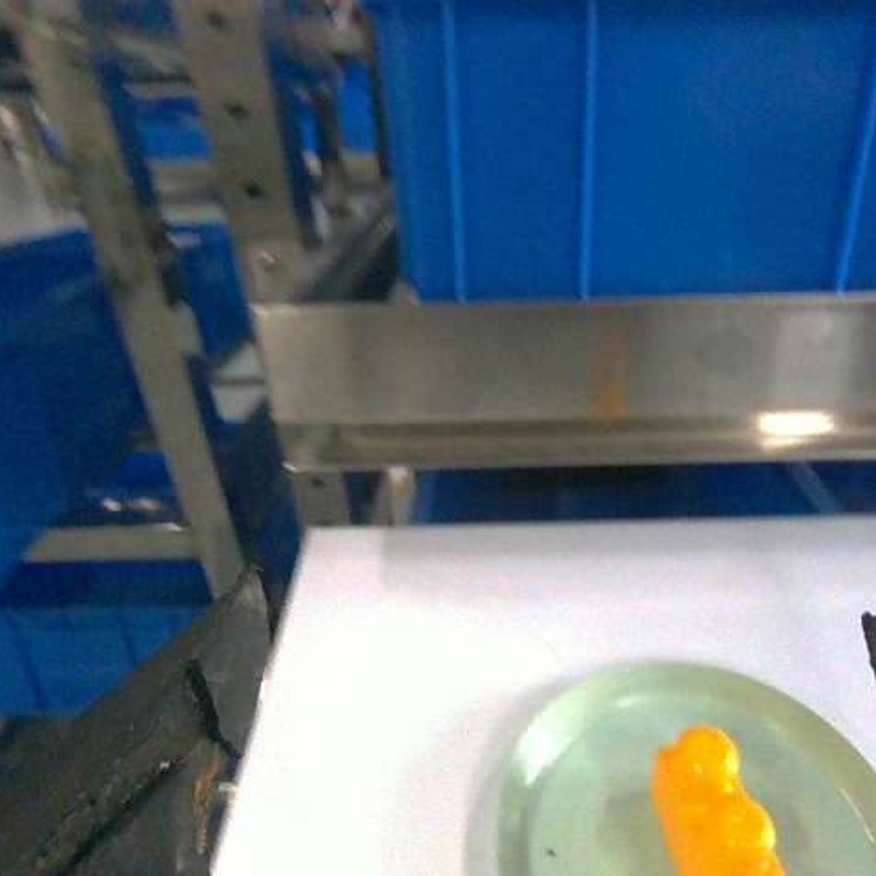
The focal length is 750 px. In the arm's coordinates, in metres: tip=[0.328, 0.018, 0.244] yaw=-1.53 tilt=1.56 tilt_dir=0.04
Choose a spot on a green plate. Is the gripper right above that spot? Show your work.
Green plate: pixel (577, 803)
Going straight down, the gripper lands: below the image
Offset right in the image ~ 0.016 m
Offset up in the image ~ 0.138 m
Image right, in the arm's axes = (cos(yaw), sin(yaw)) = (cos(-1.53), sin(-1.53)) = (0.041, -0.999)
Image up, in the arm's axes = (-sin(yaw), cos(yaw)) = (0.999, 0.041)
Move = offset right * image right + offset up * image up = 0.016 * (0.041, -0.999) + 0.138 * (0.999, 0.041) = (0.139, -0.010) m
New position = tip + move = (0.328, 0.018) + (0.139, -0.010) = (0.467, 0.008) m
Distance to move = sqrt(0.139**2 + (-0.010)**2) = 0.139 m
Lined up (within 0.02 m)? 0.139 >= 0.02, so no
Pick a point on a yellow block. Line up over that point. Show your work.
Yellow block: pixel (716, 825)
Going straight down, the gripper lands: below the image
Offset right in the image ~ 0.065 m
Offset up in the image ~ 0.099 m
Image right, in the arm's axes = (cos(yaw), sin(yaw)) = (cos(-1.53), sin(-1.53)) = (0.041, -0.999)
Image up, in the arm's axes = (-sin(yaw), cos(yaw)) = (0.999, 0.041)
Move = offset right * image right + offset up * image up = 0.065 * (0.041, -0.999) + 0.099 * (0.999, 0.041) = (0.102, -0.061) m
New position = tip + move = (0.328, 0.018) + (0.102, -0.061) = (0.430, -0.043) m
Distance to move = sqrt(0.102**2 + (-0.061)**2) = 0.119 m
Lined up to begin with (within 0.02 m)? 0.119 >= 0.02, so no
